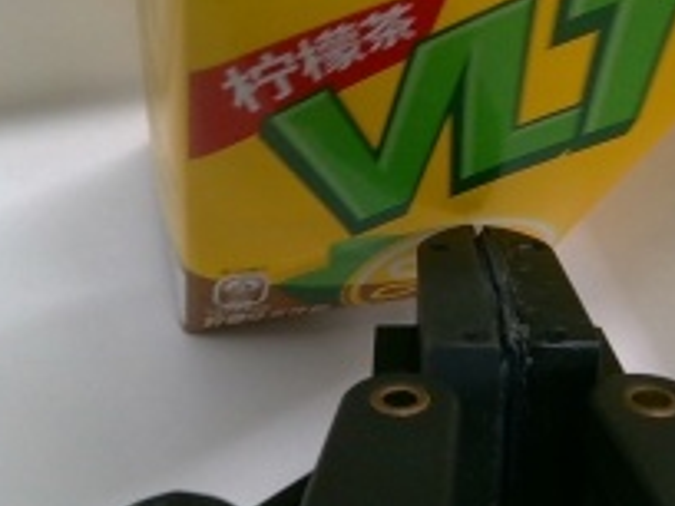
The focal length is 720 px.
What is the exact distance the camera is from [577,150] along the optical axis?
0.095 metres

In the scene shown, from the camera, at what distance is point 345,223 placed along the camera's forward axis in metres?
0.097

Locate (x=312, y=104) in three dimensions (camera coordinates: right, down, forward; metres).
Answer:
(-0.002, -0.015, 0.075)

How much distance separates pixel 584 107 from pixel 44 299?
0.088m

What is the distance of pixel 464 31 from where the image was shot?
0.070m

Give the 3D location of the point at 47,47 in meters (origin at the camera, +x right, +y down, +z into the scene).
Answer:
(-0.049, -0.035, 0.128)

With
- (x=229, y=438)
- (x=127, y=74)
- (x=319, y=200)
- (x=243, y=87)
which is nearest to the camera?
(x=243, y=87)

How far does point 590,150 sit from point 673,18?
0.024 meters

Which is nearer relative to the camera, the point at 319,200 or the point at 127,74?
the point at 319,200

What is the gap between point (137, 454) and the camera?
112 mm

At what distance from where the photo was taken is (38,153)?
132 mm

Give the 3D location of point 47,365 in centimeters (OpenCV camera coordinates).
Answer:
(-4.5, 1.8, 11.6)

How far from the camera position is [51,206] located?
0.128 metres

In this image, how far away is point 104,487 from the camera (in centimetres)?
10.9

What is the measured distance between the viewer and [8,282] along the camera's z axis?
121mm

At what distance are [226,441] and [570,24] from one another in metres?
0.080

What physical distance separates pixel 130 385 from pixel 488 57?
0.076m

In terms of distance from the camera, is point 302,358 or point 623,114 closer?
point 623,114

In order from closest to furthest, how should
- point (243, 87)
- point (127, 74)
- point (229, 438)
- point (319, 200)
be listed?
point (243, 87) → point (319, 200) → point (229, 438) → point (127, 74)

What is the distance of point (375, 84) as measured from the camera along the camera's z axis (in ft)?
0.245

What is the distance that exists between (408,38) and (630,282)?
0.290 ft

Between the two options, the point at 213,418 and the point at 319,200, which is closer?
the point at 319,200
